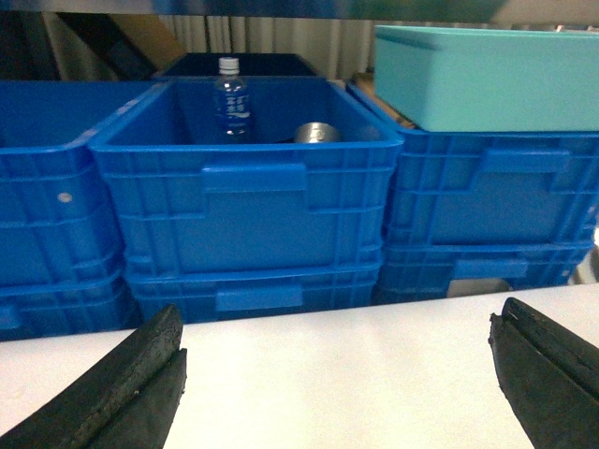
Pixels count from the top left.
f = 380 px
[request] On which side, left or right, of the fingers is the turquoise box?
[reply] Right.
[request] For the dark-blue crates, what's the left/right correction for the gripper in centimeters?
[reply] Left: 6.4 centimetres.
[request] How far forward is the turquoise box, measured from the fingertips along where the gripper points in centimeters?
[reply] Roughly 35.1 centimetres.
